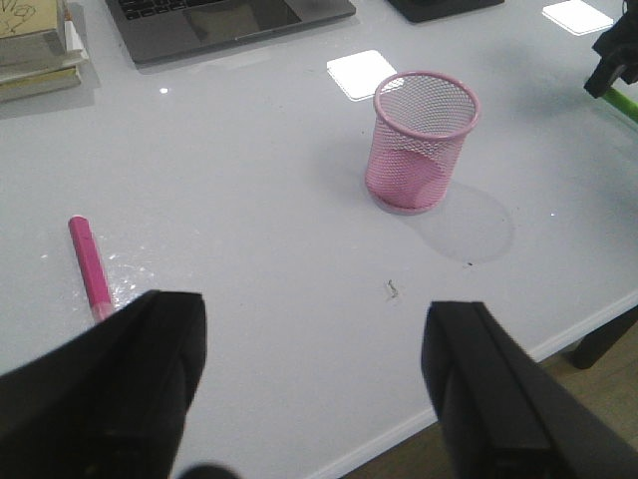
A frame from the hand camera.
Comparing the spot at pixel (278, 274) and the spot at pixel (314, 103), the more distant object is the spot at pixel (314, 103).
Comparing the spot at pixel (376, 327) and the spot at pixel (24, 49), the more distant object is the spot at pixel (24, 49).
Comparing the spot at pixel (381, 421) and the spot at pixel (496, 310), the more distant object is the spot at pixel (496, 310).
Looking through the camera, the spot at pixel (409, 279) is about 41.9 centimetres away.
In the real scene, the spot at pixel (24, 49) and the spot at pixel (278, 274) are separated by 36.1 centimetres, point to point.
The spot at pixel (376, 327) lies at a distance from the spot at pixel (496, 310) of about 10.3 centimetres.
